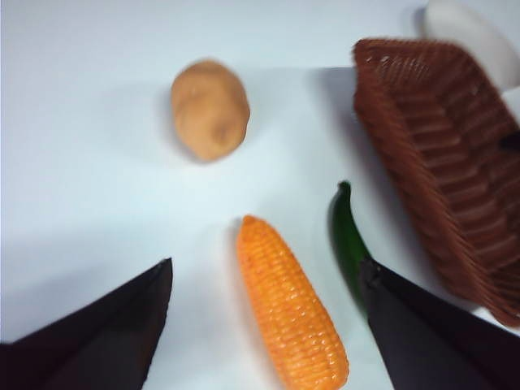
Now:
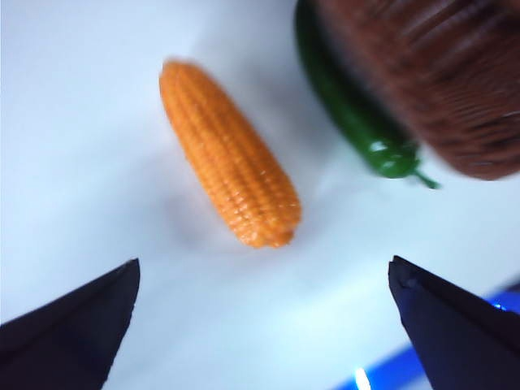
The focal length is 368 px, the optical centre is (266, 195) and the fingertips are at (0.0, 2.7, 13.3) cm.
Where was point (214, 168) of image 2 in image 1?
[291, 318]
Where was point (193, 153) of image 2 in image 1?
[271, 300]
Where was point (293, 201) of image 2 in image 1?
[347, 361]
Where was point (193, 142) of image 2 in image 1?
[272, 291]
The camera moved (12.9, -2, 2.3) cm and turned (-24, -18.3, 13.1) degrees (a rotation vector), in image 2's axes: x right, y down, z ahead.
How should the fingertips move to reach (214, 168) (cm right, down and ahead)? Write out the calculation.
Same point in image 1: (291, 318)
Lens distortion: small
With the camera's turn undone = (291, 318) rotated by (24, 18.3, -13.1) degrees = (424, 140)
Disparity in x = 424 − 214 = 210 px
Pixels from centre = 424 − 266 = 158 px
Depth = (focal length × move right − pixels from centre × move ahead) ÷ disparity = (368 × 12.9 − 158 × 2.3) ÷ 210 = (4747.2 − 363.4) ÷ 210 = 4383.8 ÷ 210 = 20.9 cm
Right of the camera = (x − centre x) × depth ÷ focal length = (214 − 266) × 20.9 ÷ 368 = -3.0 cm
Down from the camera = (y − centre y) × depth ÷ focal length = (168 − 195) × 20.9 ÷ 368 = -1.5 cm
Offset = (right, down, depth) − fingertips = (-3.0, -1.5, 20.9) − (0.0, 2.7, 13.3) = (-3.0, -4.2, 7.6) cm
Between the fingers? no
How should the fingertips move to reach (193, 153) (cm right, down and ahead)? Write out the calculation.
Same point in image 1: (271, 300)
Lens distortion: small
With the camera's turn undone = (271, 300) rotated by (24, 18.3, -13.1) degrees = (399, 126)
Disparity in x = 399 − 193 = 206 px
Pixels from centre = 399 − 266 = 133 px
Depth = (focal length × move right − pixels from centre × move ahead) ÷ disparity = (368 × 12.9 − 133 × 2.3) ÷ 206 = (4747.2 − 305.9) ÷ 206 = 4441.3 ÷ 206 = 21.6 cm
Right of the camera = (x − centre x) × depth ÷ focal length = (193 − 266) × 21.6 ÷ 368 = -4.3 cm
Down from the camera = (y − centre y) × depth ÷ focal length = (153 − 195) × 21.6 ÷ 368 = -2.5 cm
Offset = (right, down, depth) − fingertips = (-4.3, -2.5, 21.6) − (0.0, 2.7, 13.3) = (-4.3, -5.2, 8.3) cm
Between the fingers? no
